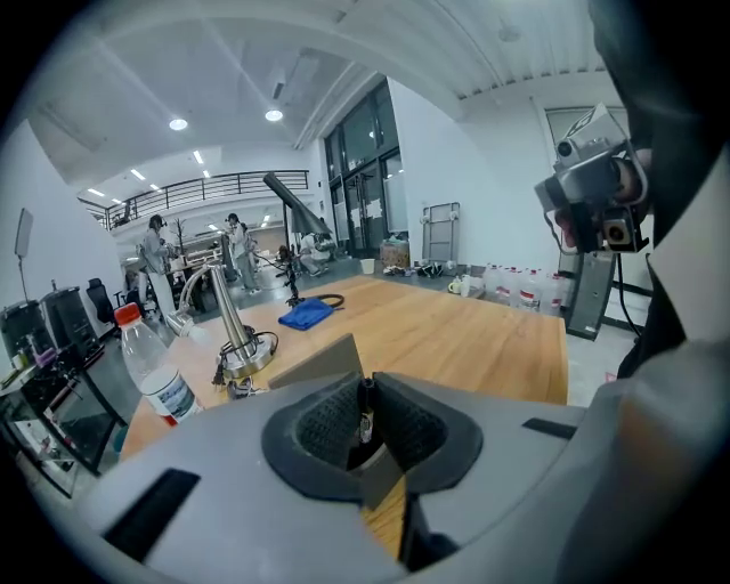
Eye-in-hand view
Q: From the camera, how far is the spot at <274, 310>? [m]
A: About 0.66 meters.
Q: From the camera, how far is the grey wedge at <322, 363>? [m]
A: About 0.13 meters.
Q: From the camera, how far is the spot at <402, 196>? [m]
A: About 3.42 meters.
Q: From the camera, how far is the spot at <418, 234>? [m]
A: About 2.96 meters.
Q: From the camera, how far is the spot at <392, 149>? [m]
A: About 3.12 meters.
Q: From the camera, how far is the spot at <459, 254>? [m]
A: About 2.44 meters.
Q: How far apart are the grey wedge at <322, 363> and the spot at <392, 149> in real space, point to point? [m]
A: About 4.37 meters.
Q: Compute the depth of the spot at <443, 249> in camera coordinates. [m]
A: About 2.61 meters.
